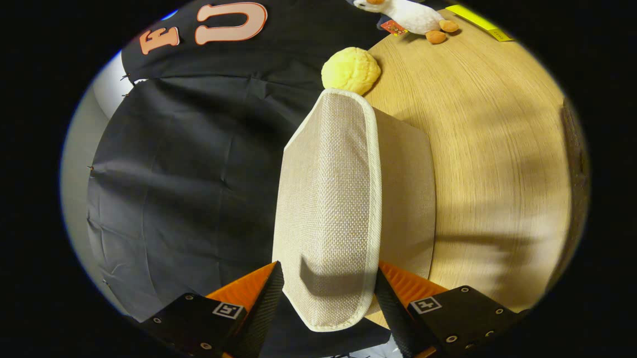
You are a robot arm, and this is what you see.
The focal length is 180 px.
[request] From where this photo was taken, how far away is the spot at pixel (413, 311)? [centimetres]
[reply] roughly 5.8 cm
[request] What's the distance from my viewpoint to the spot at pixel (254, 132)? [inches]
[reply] roughly 30.9 in
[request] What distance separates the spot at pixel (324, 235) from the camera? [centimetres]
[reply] roughly 11.8 cm
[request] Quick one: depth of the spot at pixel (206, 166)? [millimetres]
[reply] roughly 675 mm
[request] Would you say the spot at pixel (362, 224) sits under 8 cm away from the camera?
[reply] no
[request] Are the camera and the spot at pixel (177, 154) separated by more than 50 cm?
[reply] yes
